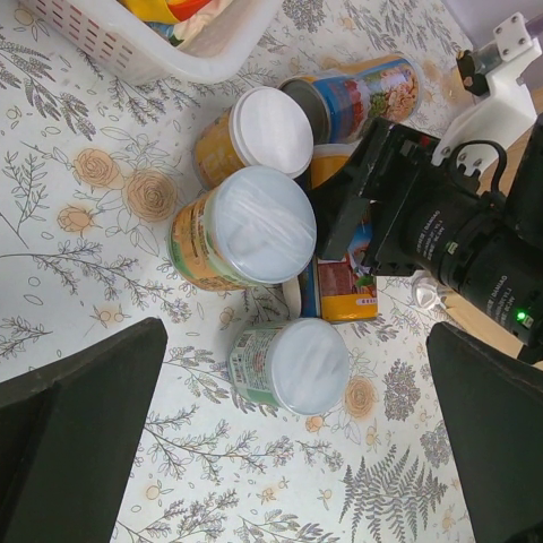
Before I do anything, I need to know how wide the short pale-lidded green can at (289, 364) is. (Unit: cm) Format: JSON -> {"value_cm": 6.0}
